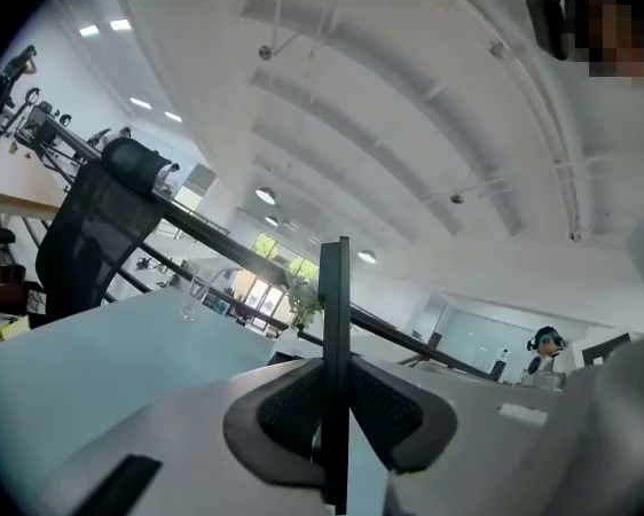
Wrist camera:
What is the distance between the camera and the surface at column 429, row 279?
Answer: 379 centimetres.
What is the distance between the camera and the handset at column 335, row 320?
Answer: 11 centimetres.
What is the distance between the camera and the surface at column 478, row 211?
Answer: 251 centimetres.
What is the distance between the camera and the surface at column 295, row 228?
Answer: 697 centimetres.
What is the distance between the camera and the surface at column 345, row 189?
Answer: 442 centimetres.
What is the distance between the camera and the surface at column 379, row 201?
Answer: 429 centimetres.
